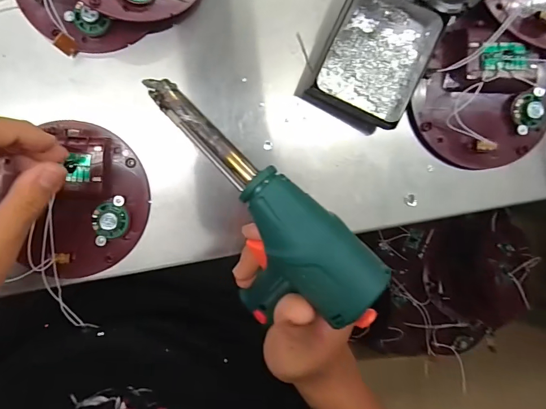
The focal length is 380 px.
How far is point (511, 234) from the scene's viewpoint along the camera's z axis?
0.728m

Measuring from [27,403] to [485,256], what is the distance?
2.086ft

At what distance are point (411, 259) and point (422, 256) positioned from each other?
0.062ft

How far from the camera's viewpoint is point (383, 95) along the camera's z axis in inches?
12.08

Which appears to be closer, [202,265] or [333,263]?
[333,263]

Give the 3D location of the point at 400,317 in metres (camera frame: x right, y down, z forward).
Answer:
(0.214, 0.193, 0.713)

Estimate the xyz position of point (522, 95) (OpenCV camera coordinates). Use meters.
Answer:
(0.203, -0.092, 0.335)

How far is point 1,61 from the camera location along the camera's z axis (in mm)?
584

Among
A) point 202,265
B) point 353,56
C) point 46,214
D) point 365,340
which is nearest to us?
point 46,214

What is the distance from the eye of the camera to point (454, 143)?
1.103ft

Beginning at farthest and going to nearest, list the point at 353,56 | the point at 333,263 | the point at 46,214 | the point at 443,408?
the point at 443,408, the point at 353,56, the point at 46,214, the point at 333,263

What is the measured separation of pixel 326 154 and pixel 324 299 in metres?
0.157

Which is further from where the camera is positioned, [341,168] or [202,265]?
[202,265]

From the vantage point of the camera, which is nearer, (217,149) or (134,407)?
(217,149)

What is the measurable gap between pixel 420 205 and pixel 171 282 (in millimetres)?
248

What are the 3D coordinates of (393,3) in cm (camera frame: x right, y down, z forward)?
(9.5, -16.0, 30.2)

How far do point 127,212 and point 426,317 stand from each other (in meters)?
0.596

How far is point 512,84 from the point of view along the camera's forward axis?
0.321 metres

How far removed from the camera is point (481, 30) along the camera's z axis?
31.0cm

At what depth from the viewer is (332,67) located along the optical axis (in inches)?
11.80

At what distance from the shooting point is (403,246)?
70.8 cm

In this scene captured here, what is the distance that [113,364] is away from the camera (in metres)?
0.349

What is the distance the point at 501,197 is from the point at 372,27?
0.600 ft
